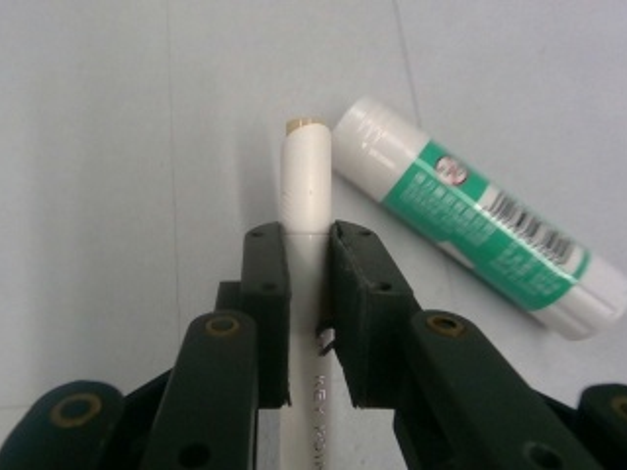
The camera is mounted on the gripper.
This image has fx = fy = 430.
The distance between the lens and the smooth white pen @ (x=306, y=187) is 9.6cm.
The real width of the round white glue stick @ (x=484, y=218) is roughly 2.5cm.
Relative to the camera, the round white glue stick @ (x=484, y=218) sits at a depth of 12.5cm.
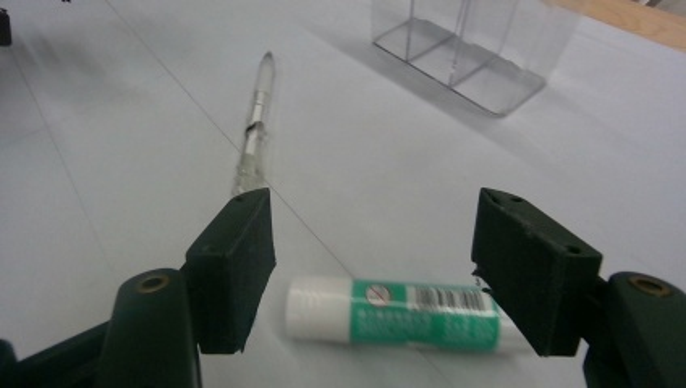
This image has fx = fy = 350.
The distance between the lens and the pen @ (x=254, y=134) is 22.3cm.
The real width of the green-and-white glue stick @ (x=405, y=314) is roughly 2.3cm.
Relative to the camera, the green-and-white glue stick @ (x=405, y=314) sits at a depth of 13.6cm.
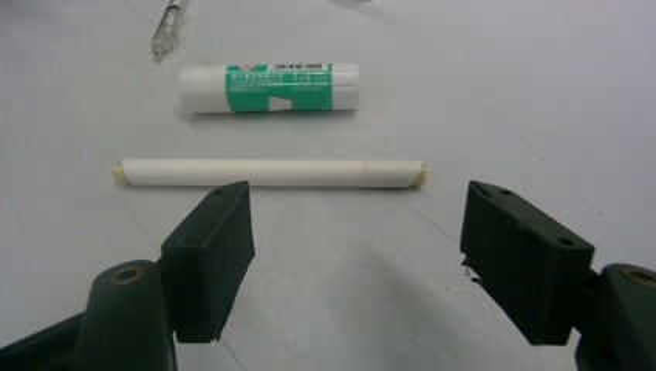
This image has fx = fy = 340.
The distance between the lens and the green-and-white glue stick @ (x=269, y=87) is 18.0cm.
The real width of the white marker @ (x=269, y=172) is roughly 1.3cm.
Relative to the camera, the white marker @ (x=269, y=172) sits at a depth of 15.9cm.
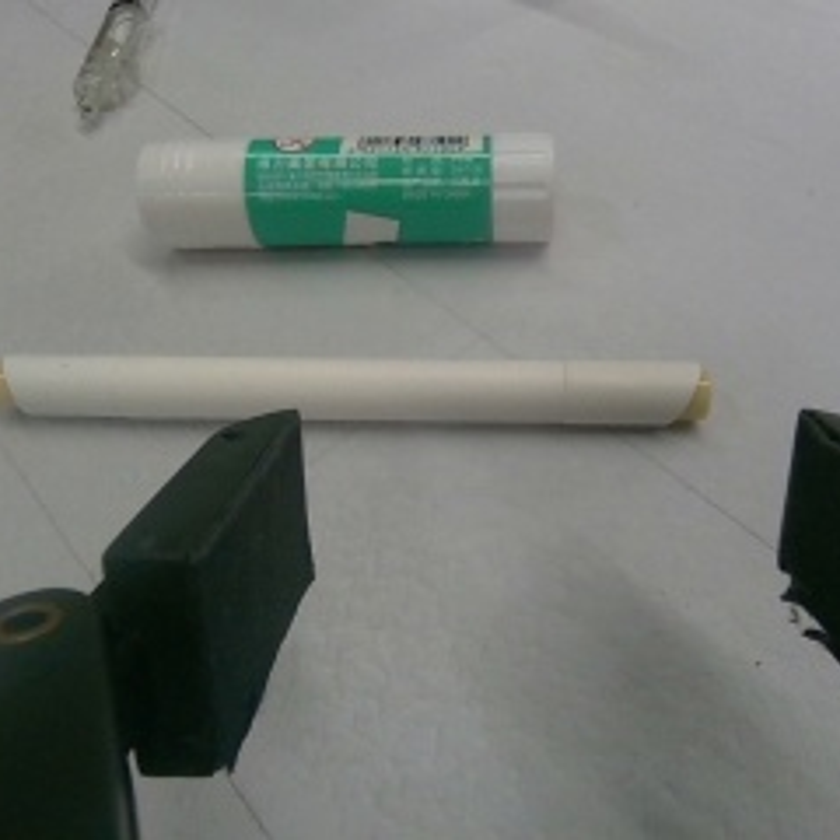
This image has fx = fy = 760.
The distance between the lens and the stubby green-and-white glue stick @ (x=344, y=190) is 17.5cm.
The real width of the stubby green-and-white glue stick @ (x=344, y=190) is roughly 2.4cm.
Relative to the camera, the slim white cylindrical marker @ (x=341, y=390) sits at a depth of 15.4cm.
